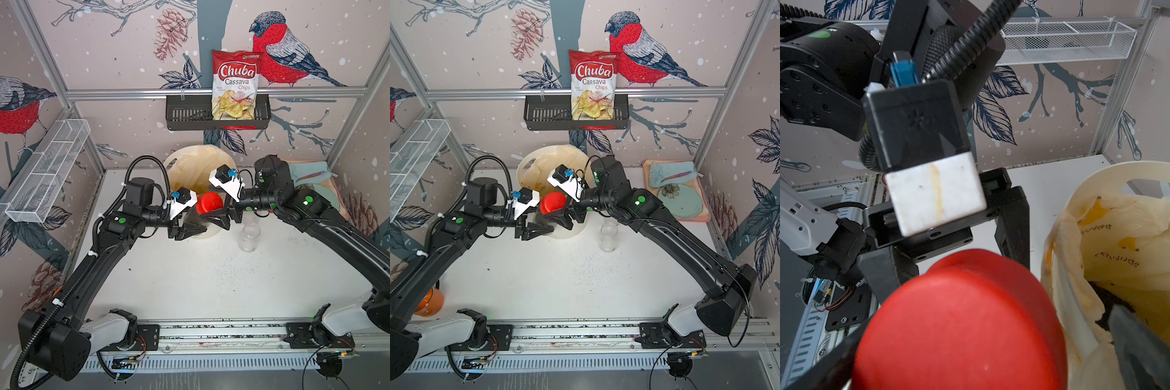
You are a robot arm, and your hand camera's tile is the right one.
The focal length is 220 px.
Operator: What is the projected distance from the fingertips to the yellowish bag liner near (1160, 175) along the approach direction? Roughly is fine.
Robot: approximately 20 cm
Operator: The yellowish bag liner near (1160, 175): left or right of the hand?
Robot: right
